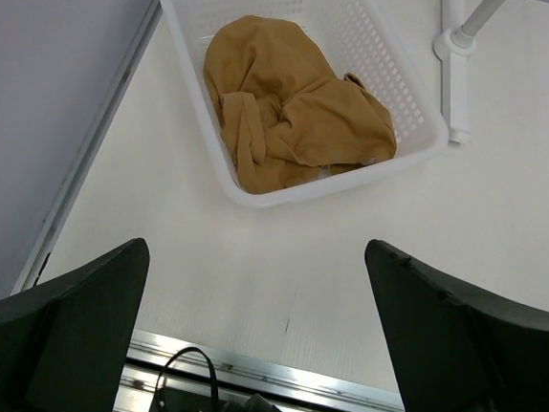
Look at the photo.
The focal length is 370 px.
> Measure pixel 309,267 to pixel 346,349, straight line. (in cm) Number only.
10.0
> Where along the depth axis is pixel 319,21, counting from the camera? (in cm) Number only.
55.9
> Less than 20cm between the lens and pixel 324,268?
No
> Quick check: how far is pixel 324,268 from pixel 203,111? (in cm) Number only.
22.8
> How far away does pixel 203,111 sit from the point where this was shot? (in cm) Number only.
38.2
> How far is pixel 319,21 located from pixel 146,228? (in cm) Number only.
39.7
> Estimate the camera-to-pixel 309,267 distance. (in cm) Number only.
44.7
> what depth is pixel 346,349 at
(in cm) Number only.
42.0
